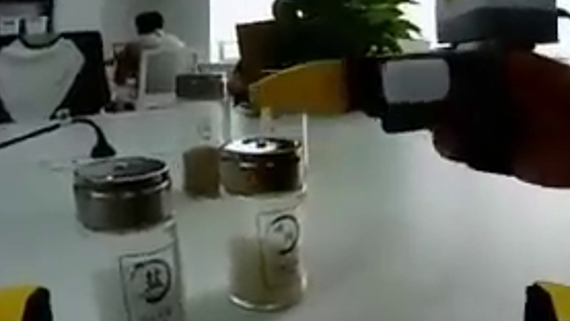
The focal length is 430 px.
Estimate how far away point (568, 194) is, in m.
0.372
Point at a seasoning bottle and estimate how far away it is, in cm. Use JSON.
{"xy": [124, 192], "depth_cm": 16.1}
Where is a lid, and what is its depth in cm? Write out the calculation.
Location: (262, 165)
Opposite edges: (221, 165), (301, 165)
Size in pixels = 301 - 221 = 80 px
Real size: about 4.1 cm
Depth = focal length * real size / size in pixels = 430 * 4.1 / 80 = 22.0 cm
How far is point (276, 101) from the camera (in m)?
0.217
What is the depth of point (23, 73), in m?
1.106
